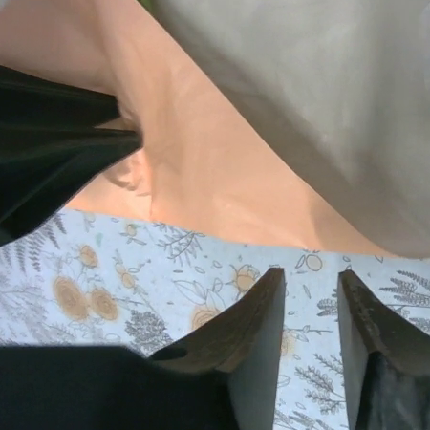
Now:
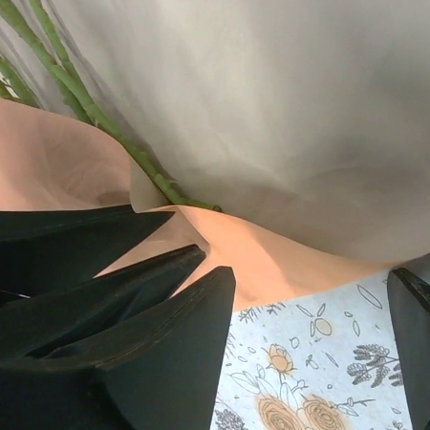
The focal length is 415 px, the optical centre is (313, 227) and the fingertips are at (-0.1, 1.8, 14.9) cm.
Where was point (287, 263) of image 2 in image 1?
[314, 215]
